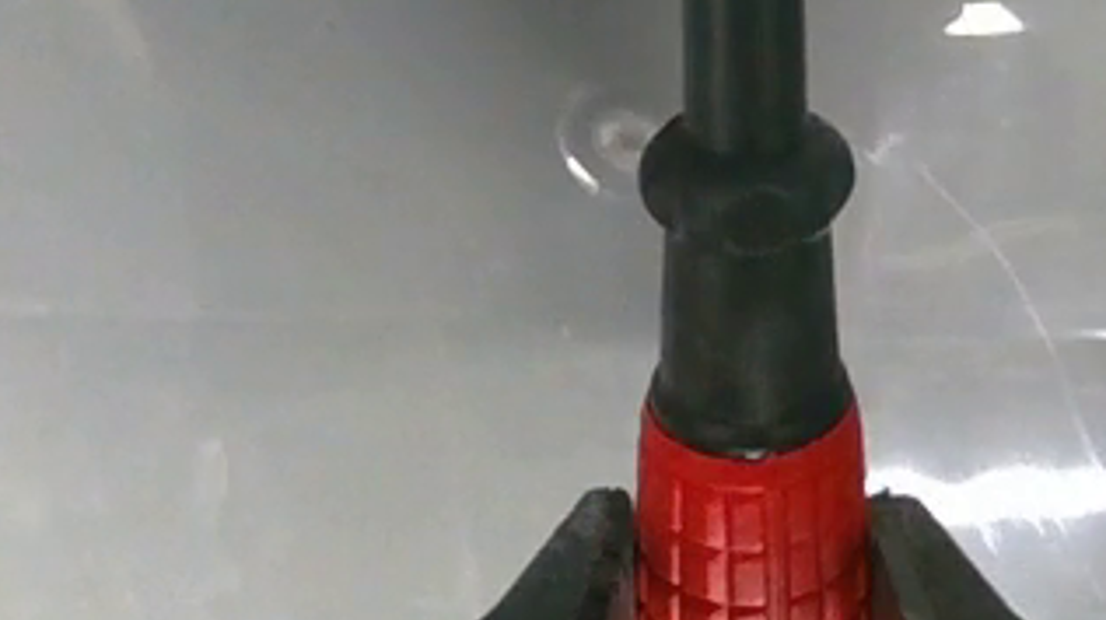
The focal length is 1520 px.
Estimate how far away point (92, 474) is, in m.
0.21
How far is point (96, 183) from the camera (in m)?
0.18
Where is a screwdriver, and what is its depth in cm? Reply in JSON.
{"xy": [747, 166], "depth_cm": 11.5}
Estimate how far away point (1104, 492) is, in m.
0.21
